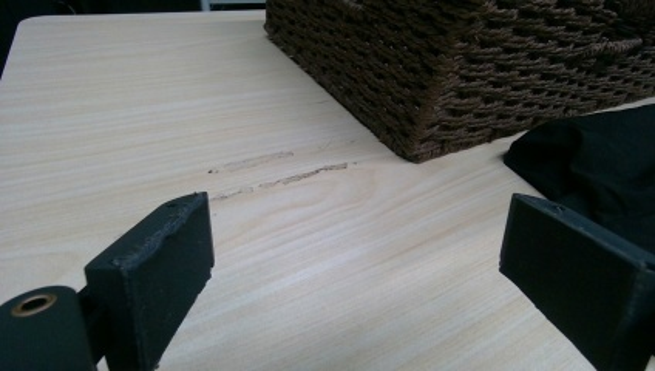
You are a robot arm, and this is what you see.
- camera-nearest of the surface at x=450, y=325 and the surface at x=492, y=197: surface at x=450, y=325
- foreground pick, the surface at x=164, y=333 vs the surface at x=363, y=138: surface at x=164, y=333
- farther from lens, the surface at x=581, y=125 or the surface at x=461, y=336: surface at x=581, y=125
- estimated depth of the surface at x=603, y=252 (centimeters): 6.6
